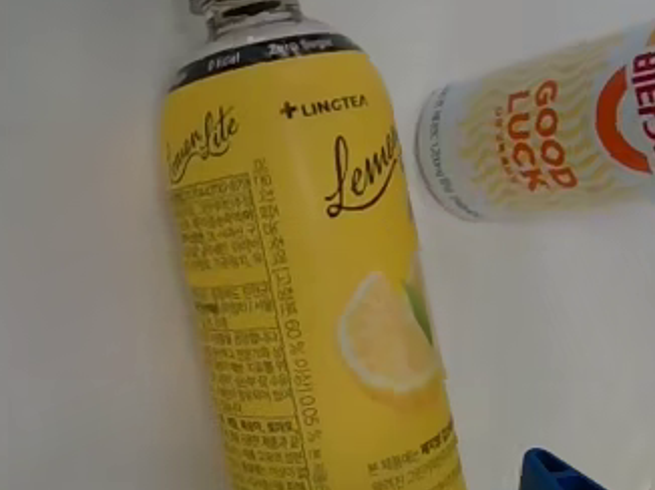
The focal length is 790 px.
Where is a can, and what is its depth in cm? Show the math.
Position in the image: (575, 133)
Edge pixels: (562, 49), (576, 209)
Size in the image = sqrt((576 - 562)^2 + (209 - 49)^2) = 161 px
Real size: about 4.8 cm
Distance from the camera = focal length * real size / size in the image = 790 * 4.8 / 161 = 23.6 cm
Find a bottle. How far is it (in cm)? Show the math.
Position in the image: (304, 374)
Edge pixels: (193, 320), (420, 277)
Size in the image = sqrt((420 - 193)^2 + (320 - 277)^2) = 231 px
Real size: about 6.1 cm
Distance from the camera = focal length * real size / size in the image = 790 * 6.1 / 231 = 20.9 cm
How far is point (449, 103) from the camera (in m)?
0.267
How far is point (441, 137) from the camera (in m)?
0.267
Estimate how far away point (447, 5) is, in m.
0.292
